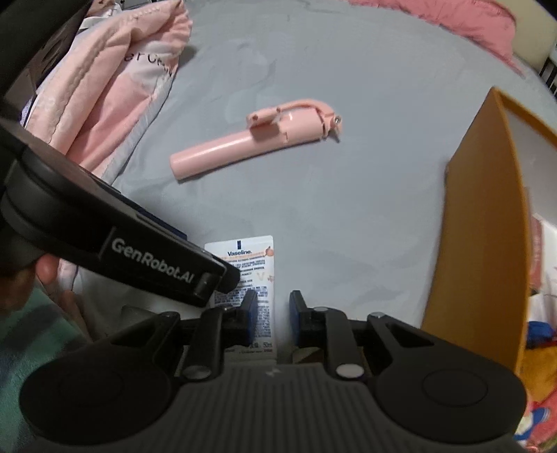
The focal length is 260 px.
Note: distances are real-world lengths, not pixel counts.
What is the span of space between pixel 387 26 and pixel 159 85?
596 millimetres

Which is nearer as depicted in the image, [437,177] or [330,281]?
[330,281]

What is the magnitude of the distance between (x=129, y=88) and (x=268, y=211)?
0.868ft

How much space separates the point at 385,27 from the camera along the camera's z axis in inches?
18.60

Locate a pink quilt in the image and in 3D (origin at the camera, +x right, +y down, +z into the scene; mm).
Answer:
(115, 70), at (-216, -223, 253)

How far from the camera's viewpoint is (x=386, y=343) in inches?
2.70

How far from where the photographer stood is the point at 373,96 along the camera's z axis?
1.028 feet

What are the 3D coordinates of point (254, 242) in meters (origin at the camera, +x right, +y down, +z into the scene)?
(-0.017, 0.007, 0.223)

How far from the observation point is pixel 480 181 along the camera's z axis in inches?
6.19

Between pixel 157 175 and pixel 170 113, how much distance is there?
0.376 ft

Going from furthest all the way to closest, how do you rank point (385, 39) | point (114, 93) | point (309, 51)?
point (385, 39) → point (309, 51) → point (114, 93)

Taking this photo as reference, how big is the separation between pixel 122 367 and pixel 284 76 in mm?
398

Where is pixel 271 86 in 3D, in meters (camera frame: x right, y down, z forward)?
(-0.003, -0.209, 0.328)

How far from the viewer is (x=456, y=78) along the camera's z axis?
1.180 ft

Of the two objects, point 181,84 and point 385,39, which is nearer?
point 181,84

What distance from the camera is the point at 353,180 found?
0.814 ft

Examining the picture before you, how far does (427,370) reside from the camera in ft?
0.171

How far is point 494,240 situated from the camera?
120mm
